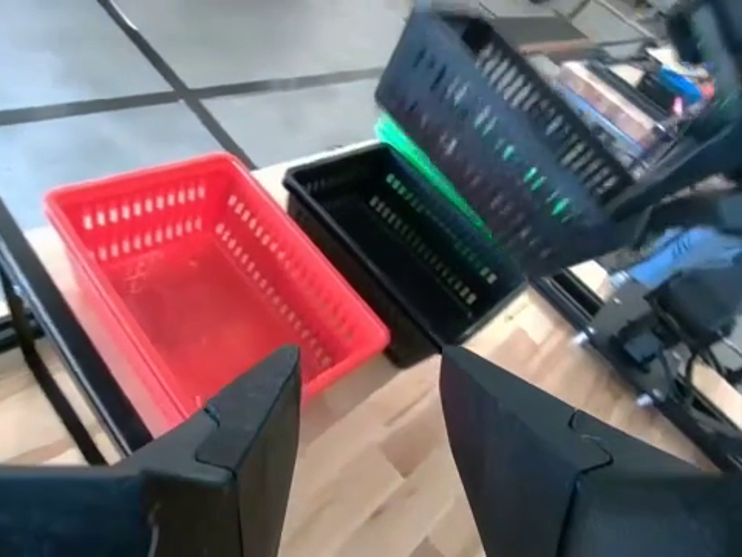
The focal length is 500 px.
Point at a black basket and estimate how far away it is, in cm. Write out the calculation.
Position in the image: (521, 157)
Edge pixels: (405, 30), (601, 253)
Size in pixels = sqrt((601 - 405)**2 + (253 - 30)**2) = 297 px
Real size ~ 16.3 cm
Distance from the camera = focal length * real size / size in pixels = 500 * 16.3 / 297 = 27.4 cm
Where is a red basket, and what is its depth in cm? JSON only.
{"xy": [212, 285], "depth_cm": 31.9}
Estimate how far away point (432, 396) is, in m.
0.528
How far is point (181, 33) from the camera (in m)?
2.442
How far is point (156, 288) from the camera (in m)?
0.303
